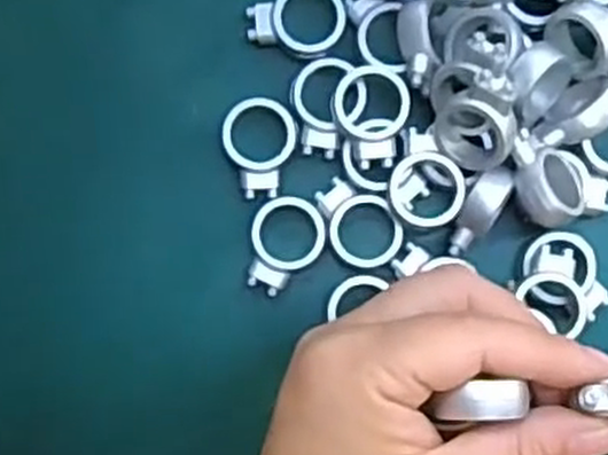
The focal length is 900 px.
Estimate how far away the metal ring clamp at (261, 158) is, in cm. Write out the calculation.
Endpoints: (253, 97), (253, 198)
Real size ~ 3.5 cm
Apparent size = 198 - 97 = 101 px
Distance = focal length * real size / apparent size = 900 * 3.5 / 101 = 31.2 cm
